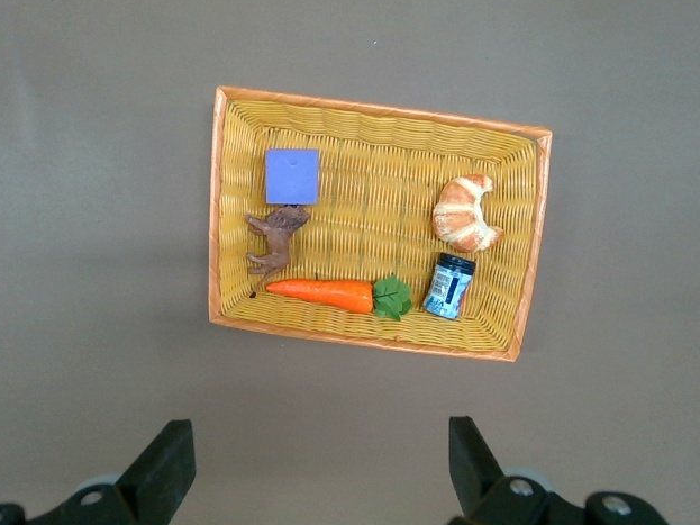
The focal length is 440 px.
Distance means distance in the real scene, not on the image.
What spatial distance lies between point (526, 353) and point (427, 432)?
0.18 m

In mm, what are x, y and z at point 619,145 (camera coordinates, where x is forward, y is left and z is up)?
(563, -352, 153)

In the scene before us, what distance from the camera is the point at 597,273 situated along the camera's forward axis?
1.929ft

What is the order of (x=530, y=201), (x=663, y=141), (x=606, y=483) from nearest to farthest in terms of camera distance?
(x=530, y=201) < (x=663, y=141) < (x=606, y=483)

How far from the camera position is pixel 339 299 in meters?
0.57

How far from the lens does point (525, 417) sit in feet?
2.03

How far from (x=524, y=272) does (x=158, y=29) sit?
552 millimetres

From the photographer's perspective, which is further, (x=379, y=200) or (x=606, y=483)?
(x=606, y=483)

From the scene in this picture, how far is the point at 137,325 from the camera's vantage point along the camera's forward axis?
23.81 inches

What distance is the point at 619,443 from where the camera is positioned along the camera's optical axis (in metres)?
0.62

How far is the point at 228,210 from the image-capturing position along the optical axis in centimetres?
53.2

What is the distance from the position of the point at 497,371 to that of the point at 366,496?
0.27 m

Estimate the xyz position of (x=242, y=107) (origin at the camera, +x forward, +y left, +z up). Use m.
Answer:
(0.511, 0.127, 0.182)

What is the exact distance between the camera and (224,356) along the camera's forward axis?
1.999 ft

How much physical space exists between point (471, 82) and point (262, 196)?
30.6cm

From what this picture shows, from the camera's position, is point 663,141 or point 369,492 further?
point 369,492

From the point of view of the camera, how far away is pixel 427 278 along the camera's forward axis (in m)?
0.59

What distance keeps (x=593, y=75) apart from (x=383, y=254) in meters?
0.35

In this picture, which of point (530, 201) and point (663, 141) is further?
point (663, 141)

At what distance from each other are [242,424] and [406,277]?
0.32 meters

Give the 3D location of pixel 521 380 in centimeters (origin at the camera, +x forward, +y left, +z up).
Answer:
(61.1, -24.4, -16.7)

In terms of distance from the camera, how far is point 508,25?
54.3cm

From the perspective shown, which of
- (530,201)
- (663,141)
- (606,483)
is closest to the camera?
(530,201)
